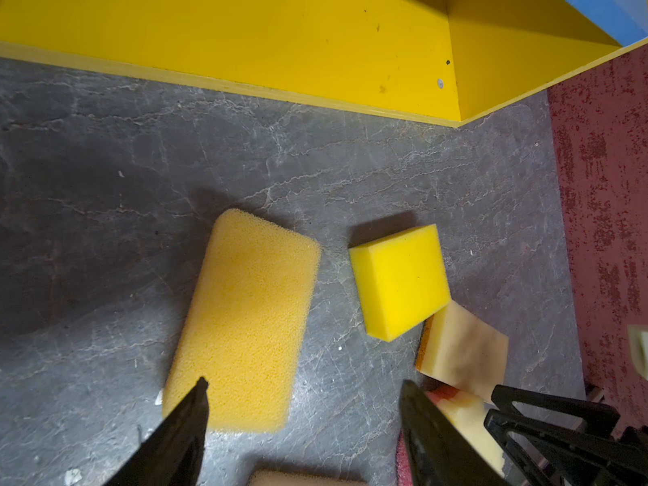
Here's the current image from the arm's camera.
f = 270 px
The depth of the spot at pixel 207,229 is 17 cm.
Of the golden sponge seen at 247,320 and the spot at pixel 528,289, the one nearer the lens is the golden sponge seen at 247,320.
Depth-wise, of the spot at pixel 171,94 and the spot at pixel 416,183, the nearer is the spot at pixel 171,94.
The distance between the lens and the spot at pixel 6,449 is 12 cm.
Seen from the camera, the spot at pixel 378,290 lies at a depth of 21 cm.
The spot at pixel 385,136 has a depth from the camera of 26 cm.
